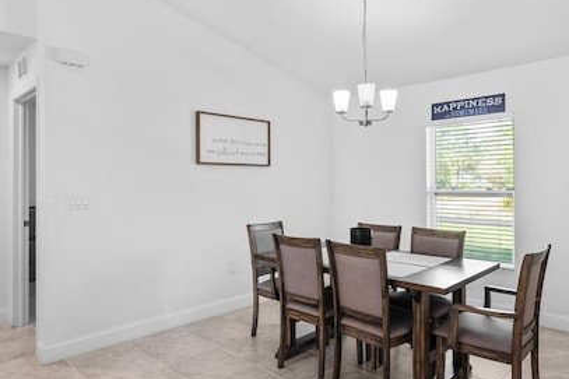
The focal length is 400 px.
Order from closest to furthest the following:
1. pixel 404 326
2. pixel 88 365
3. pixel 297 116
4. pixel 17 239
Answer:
pixel 404 326, pixel 88 365, pixel 17 239, pixel 297 116

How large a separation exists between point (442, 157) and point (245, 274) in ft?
8.08

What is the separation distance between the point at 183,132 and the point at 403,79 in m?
2.40

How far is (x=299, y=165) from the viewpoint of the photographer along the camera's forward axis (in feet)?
16.1

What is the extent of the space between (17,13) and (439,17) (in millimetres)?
3320

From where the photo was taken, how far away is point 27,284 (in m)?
3.87

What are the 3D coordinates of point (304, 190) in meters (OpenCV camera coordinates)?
(0.25, 0.02, 4.96)

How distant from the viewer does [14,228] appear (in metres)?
3.88

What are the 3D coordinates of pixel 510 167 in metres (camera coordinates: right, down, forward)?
(2.17, -0.21, 3.75)

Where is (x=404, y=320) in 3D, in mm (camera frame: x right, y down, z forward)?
(745, 812, 2426)

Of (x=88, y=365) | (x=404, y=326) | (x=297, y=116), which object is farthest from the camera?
(x=297, y=116)

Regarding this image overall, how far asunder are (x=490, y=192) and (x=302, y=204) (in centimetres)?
210

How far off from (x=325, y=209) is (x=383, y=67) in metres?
1.91

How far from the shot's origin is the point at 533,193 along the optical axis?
361 centimetres

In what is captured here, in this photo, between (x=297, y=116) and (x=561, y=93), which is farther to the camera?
(x=297, y=116)

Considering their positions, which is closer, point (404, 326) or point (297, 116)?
point (404, 326)

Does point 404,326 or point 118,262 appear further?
point 118,262

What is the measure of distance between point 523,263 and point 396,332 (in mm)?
792

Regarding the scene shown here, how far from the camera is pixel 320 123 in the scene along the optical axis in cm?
518

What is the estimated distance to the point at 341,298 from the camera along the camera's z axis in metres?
2.49

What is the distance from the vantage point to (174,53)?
3.79 metres

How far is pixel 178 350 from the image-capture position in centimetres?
322

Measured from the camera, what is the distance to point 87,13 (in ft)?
10.8
